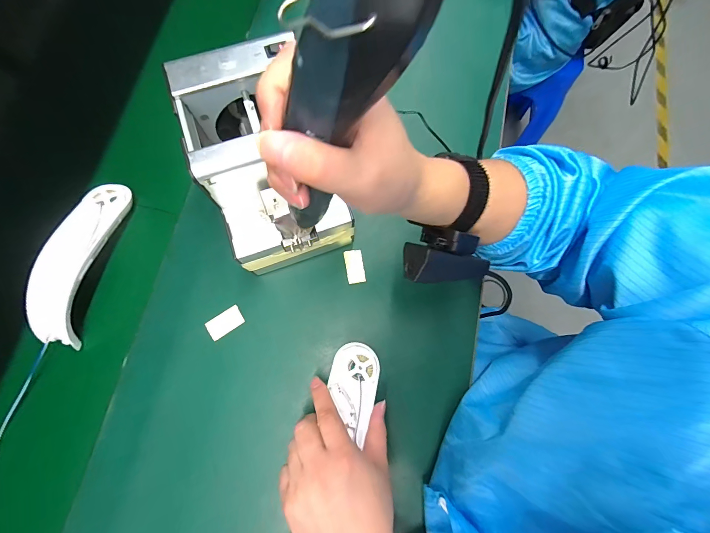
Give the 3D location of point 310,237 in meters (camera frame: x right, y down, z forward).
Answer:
(-0.046, -0.030, 0.336)

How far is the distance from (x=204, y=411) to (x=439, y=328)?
288 millimetres

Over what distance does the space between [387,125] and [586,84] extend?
1.65 meters

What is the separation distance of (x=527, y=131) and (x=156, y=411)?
1.17m

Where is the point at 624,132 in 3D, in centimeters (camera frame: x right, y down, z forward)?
(108.2, -53.8, 130.9)

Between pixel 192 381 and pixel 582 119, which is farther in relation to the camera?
pixel 582 119

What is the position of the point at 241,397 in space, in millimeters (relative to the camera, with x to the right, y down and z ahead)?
(-132, 152, 378)

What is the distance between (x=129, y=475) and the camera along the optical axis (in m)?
0.35

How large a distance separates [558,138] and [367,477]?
1.78 meters

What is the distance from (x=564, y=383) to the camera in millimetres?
235

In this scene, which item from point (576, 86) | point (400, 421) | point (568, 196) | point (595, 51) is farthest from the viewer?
point (576, 86)

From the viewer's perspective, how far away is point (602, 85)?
4.276 feet

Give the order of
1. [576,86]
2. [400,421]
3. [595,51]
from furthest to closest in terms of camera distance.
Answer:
1. [576,86]
2. [595,51]
3. [400,421]

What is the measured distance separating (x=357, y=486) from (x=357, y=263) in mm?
228

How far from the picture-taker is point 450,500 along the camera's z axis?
0.30 m

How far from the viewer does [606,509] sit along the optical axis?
0.18 meters

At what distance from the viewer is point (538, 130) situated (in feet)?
3.26

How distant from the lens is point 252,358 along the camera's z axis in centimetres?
38.1

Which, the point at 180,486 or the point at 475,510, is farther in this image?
the point at 180,486

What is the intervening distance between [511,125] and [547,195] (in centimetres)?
135.1

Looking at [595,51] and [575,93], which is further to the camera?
[575,93]

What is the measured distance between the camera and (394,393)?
371 mm

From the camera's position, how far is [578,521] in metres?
0.20
